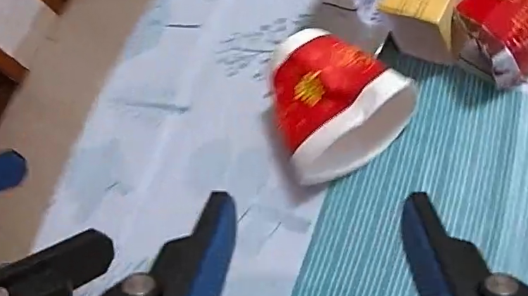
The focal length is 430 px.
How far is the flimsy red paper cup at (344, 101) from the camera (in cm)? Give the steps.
Actual span ~ 8.9 cm
Opposite edges: (318, 29), (367, 161)
Span in the image = sqrt((367 - 318)**2 + (161 - 29)**2) = 141 px
Distance = focal length * actual span / span in the image = 430 * 8.9 / 141 = 27.1 cm
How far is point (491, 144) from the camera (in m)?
0.26
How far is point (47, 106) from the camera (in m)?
1.43
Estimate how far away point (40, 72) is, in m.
1.55
